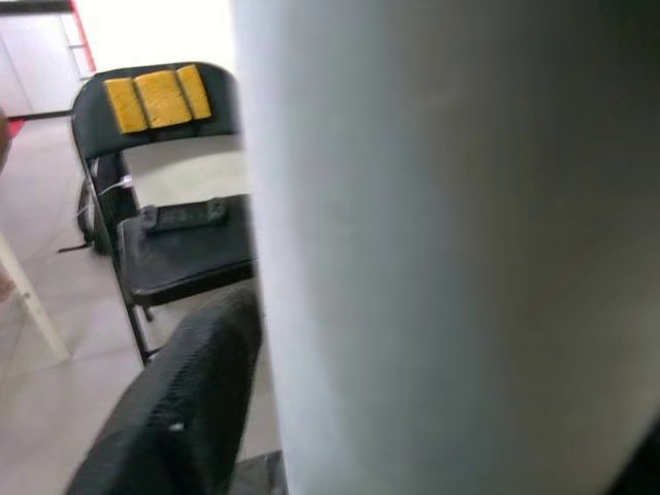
**Question:** Distance from camera to pixel (114, 141) minus distance to pixel (362, 221): what is it? I need it in millimeters. Roughly is fine.
**Answer:** Roughly 818 mm farther from the camera.

**Question:** Roughly how far is the leg at (443, 248) from pixel (109, 140) in the actual scene? I need it in millimeters. Roughly is fine.
**Answer:** They're about 976 mm apart.

**Question:** I want to know how far pixel (345, 272) is from the camera. I need it in millimeters. Roughly is fine.
**Answer:** About 66 mm.

**Question:** Which is closest to the camera between the leg at (443, 248) and pixel (207, 271)?
**Answer:** It's the leg at (443, 248).

**Question:** what is the distance from camera to pixel (109, 140) minus the distance to pixel (527, 390)
I need it in millimeters. Roughly is fine.
**Answer:** The gap is 820 mm.

**Question:** Find the real distance, not the image one, between pixel (527, 390) and pixel (401, 160). I need it in millimeters. Roughly is fine.
**Answer:** I'd say 40 mm.

